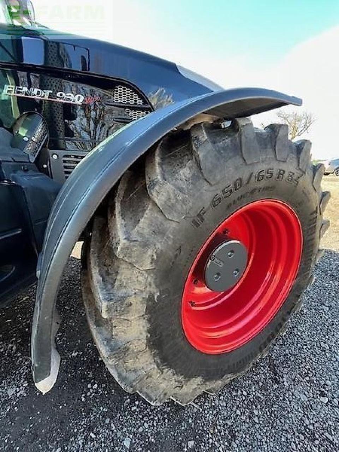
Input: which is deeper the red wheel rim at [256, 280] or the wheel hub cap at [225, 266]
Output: The red wheel rim
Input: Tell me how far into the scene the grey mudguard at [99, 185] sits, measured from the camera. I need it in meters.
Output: About 1.600 m
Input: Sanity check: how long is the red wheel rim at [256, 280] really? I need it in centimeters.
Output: About 101.3 cm
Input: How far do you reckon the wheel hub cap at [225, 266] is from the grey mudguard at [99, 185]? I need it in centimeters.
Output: About 85.1 cm
